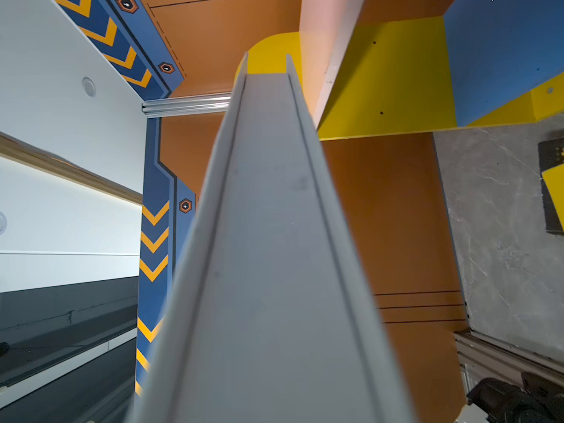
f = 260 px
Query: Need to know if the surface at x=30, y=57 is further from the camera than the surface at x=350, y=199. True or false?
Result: true
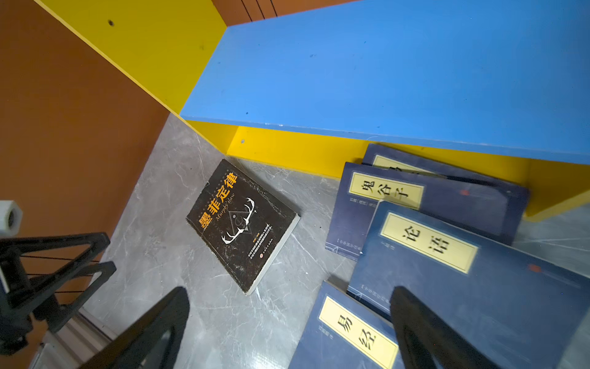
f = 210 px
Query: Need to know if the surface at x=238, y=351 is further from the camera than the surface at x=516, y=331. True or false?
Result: true
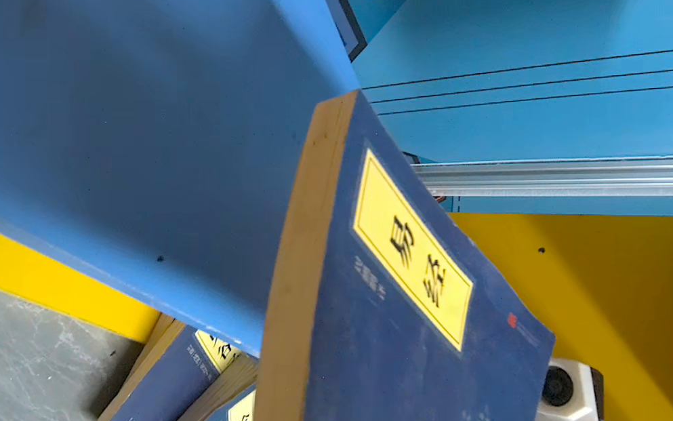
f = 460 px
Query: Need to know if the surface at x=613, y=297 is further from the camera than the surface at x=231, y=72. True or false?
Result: true
